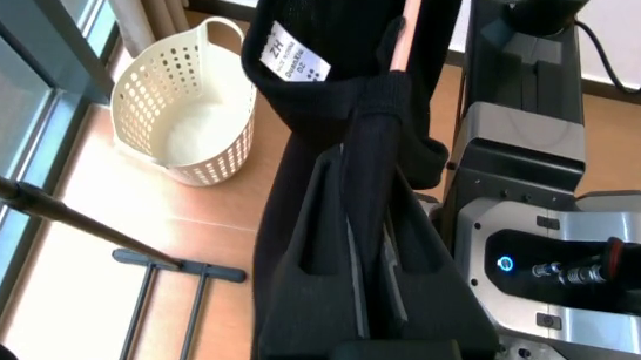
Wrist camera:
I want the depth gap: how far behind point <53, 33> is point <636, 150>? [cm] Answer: Roughly 50 cm
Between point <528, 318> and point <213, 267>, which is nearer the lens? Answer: Point <528, 318>
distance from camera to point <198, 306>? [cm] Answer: Roughly 118 cm
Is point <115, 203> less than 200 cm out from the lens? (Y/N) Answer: Y
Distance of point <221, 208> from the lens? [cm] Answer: Roughly 129 cm
